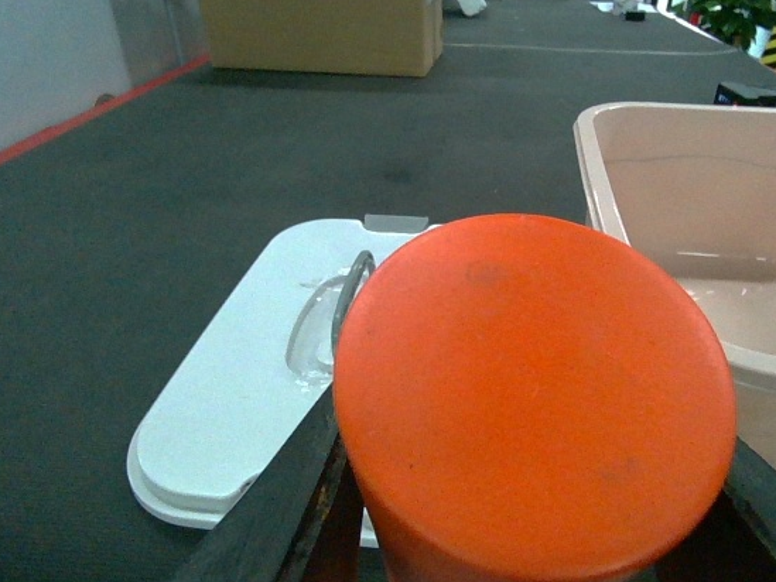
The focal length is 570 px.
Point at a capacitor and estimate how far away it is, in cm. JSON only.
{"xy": [535, 396], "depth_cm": 6.1}
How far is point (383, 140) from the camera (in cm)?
85.0
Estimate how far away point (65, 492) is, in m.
0.329
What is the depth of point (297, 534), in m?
0.062
